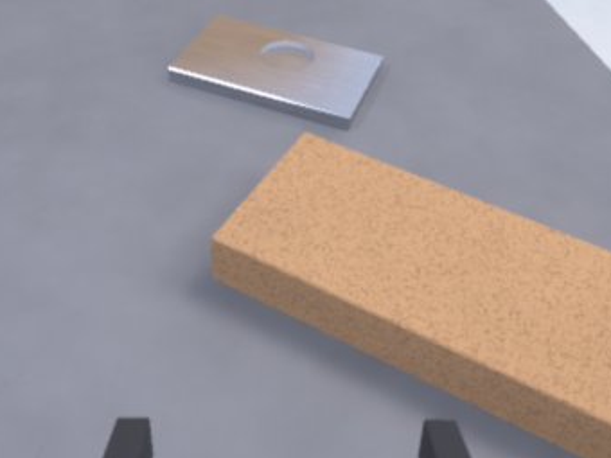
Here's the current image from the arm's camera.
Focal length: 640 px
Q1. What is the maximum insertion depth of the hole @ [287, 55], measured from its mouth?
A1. 0.4 centimeters

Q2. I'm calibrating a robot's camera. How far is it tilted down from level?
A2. 46 degrees

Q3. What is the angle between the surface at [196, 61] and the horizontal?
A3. 0 degrees

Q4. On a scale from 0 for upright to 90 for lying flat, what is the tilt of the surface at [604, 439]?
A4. 0 degrees

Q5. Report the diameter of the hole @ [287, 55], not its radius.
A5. 3.3 centimeters

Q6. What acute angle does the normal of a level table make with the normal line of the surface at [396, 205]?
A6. 0 degrees

